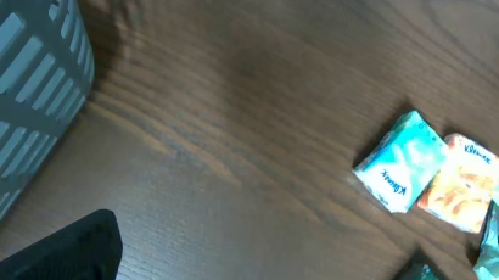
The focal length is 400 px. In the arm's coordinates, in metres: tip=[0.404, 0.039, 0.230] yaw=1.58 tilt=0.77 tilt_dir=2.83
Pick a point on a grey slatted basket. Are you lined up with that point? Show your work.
Grey slatted basket: at (3, 45)
Spot straight below the gripper: (219, 210)
Offset right in the image ≈ -0.102 m
Offset up in the image ≈ 0.066 m
Image right, in the arm's axes = (cos(yaw), sin(yaw)) = (cos(1.58), sin(1.58)) = (-0.009, 1.000)
Image up, in the arm's axes = (-sin(yaw), cos(yaw)) = (-1.000, -0.009)
Move = offset right × image right + offset up × image up = -0.102 × (-0.009, 1.000) + 0.066 × (-1.000, -0.009) = (-0.065, -0.103) m
New position = tip + move = (0.404, 0.039) + (-0.065, -0.103) = (0.339, -0.064) m
Length of the move = √((-0.065)² + (-0.103)²) = 0.122 m
Lined up (within 0.02 m)? 0.122 ≥ 0.02, so no
